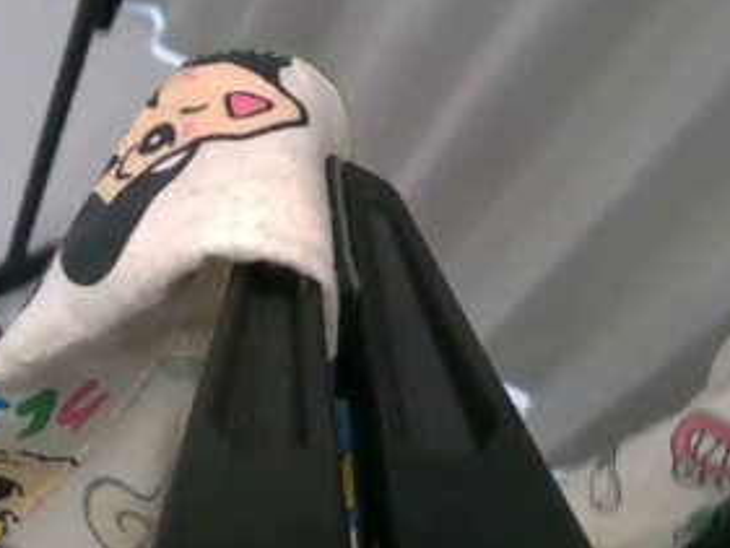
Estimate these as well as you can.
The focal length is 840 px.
[request] What is the depth value of the spot at x=637, y=263? I need it in centimetres. No need to be exact. Format: JSON
[reply] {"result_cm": 122}
[request] Checking: how far is the spot at x=513, y=328 from my camera right now? I need it in centimetres. No need to be exact. Format: JSON
[reply] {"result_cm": 137}
[request] Does the camera see the spot at x=487, y=76 at a greater distance than the spot at x=193, y=29? Format: JSON
[reply] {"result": false}
[request] what is distance of the spot at x=131, y=89 to the camera
I need it in centimetres. No need to be exact. Format: JSON
[reply] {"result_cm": 147}
[request] Find the distance between the spot at x=533, y=242 and the camera. I need it in centimetres. No need to be exact. Format: JSON
[reply] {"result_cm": 130}
[request] the depth at the spot at x=650, y=237? I need it in centimetres. No need to be exact. Format: JSON
[reply] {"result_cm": 120}
